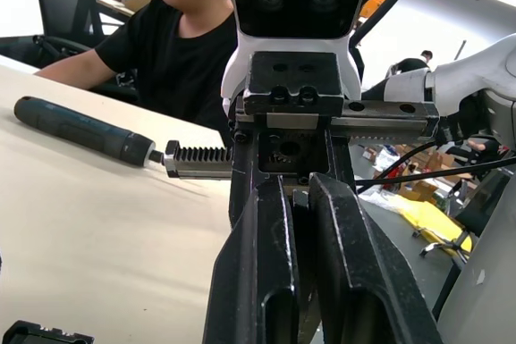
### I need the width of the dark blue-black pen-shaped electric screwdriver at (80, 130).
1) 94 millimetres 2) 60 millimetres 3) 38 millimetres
3

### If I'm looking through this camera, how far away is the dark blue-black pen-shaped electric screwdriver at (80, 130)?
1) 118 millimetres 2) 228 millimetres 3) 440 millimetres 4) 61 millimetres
3

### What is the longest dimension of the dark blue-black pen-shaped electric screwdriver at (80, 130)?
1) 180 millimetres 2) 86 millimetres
1

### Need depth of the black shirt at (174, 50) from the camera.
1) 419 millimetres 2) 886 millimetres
2

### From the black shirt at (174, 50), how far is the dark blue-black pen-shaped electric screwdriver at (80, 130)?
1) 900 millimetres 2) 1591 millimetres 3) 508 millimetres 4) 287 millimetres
3

